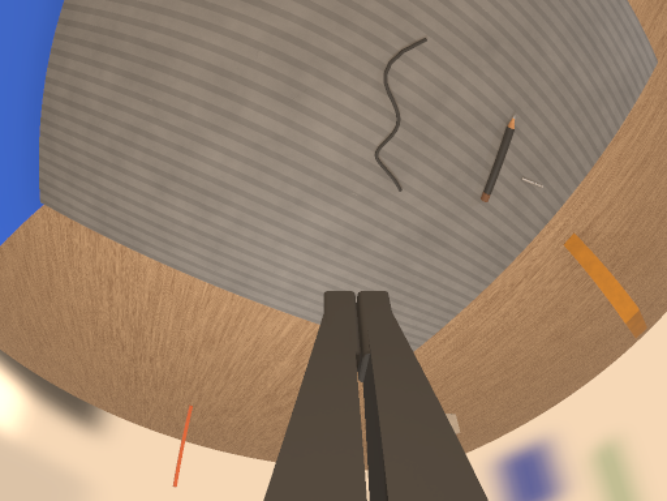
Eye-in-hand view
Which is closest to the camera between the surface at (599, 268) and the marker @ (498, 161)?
the marker @ (498, 161)

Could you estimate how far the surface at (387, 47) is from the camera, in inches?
10.6 in

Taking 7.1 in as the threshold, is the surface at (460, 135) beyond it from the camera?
yep

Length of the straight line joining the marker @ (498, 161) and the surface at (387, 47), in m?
0.202 m

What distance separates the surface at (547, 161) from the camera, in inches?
13.7 in

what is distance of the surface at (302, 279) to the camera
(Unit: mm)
465 mm

